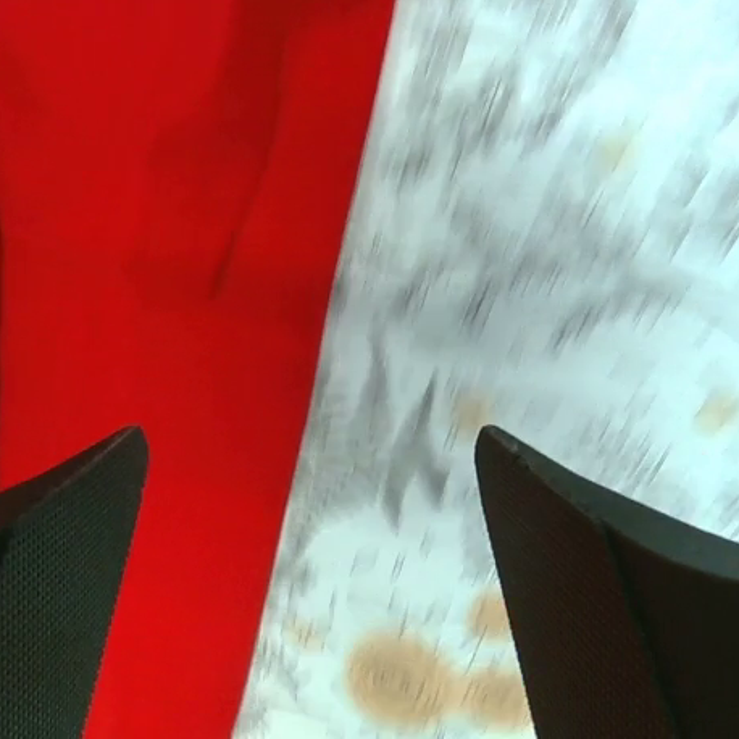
Input: Align with the red cloth at (76, 175): left or right?
Output: The red cloth at (76, 175)? left.
Input: How far to go forward till I'm level with the red cloth at (76, 175)? Answer in centimetres.
Output: That'd be 12.5cm.
